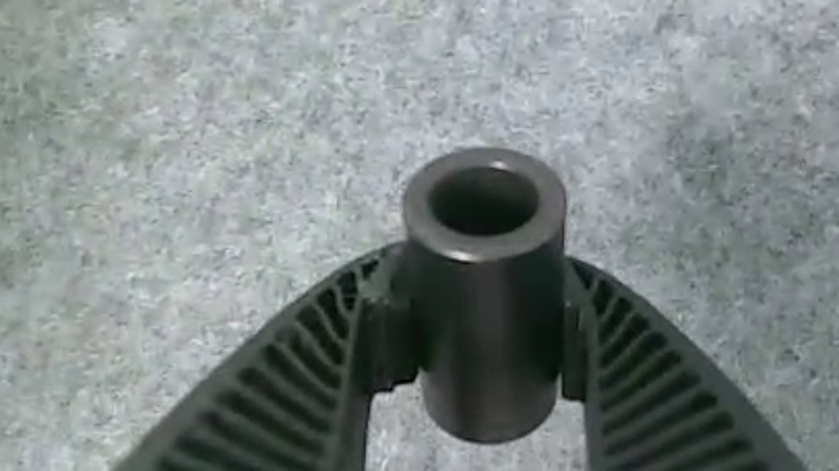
Q1. How long is the black sleeve, as best you can tell?
Options: 5.7 cm | 4.0 cm
A1. 4.0 cm

Q2. Does the black sleeve measure less than 4 cm from side to side?
Options: No | Yes
A2. Yes

Q3. What depth does the camera see the black sleeve at?
Options: 11.1 cm | 5.5 cm
A3. 11.1 cm

